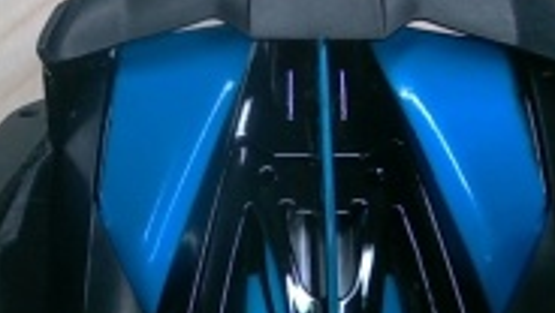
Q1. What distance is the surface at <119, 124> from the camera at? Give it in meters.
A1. Estimated at 0.076 m.

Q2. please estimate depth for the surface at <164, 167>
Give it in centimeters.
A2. Close to 7.5 cm.

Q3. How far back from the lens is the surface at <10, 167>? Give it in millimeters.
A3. Close to 76 mm.

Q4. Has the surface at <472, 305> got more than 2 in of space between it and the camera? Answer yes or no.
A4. yes

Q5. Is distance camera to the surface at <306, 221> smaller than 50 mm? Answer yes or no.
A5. no

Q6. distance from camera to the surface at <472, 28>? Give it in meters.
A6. Roughly 0.076 m from the viewpoint.

